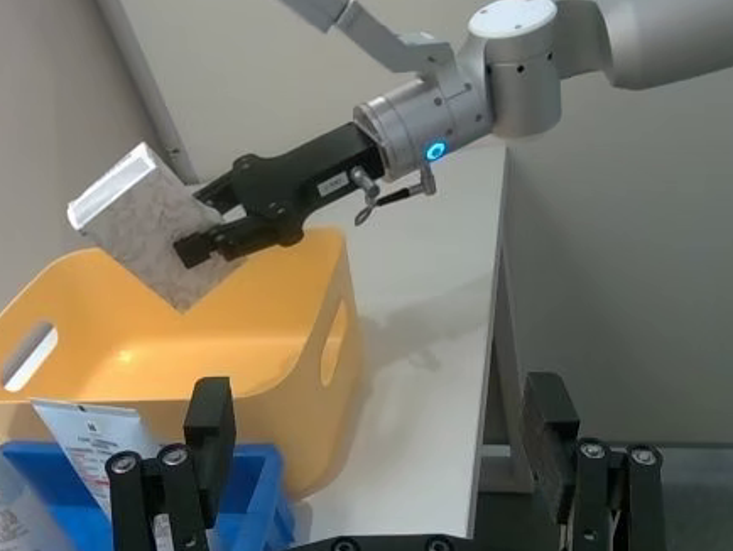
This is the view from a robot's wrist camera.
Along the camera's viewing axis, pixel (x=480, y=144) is 903 millimetres out.
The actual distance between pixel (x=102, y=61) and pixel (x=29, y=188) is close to 226 millimetres.
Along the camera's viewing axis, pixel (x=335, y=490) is 474 millimetres out.
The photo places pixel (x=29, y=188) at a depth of 689 millimetres.
